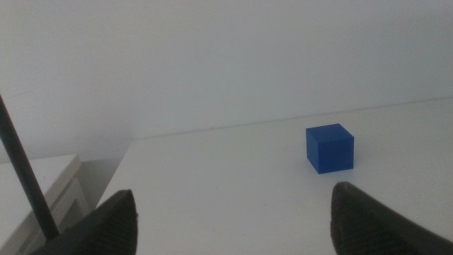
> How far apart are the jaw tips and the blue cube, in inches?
13.3 inches
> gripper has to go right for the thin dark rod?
nope
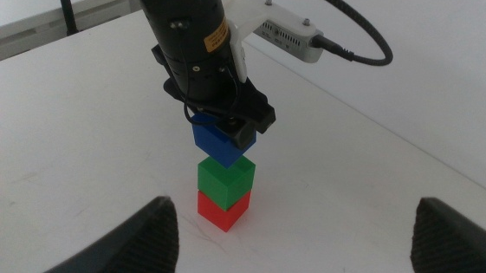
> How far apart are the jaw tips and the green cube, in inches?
13.5 inches
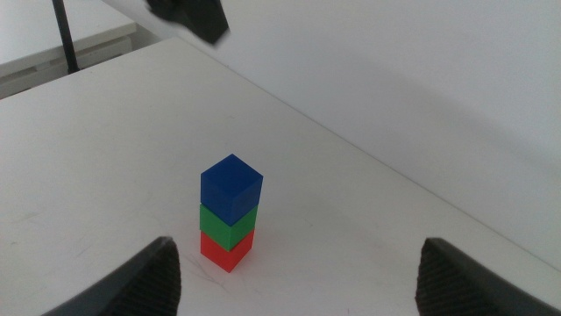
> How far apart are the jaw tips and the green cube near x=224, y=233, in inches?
14.2 inches
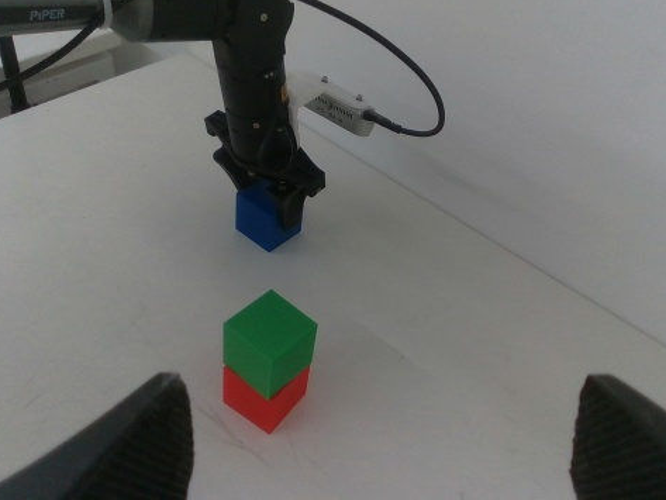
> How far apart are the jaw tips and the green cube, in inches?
13.9 inches
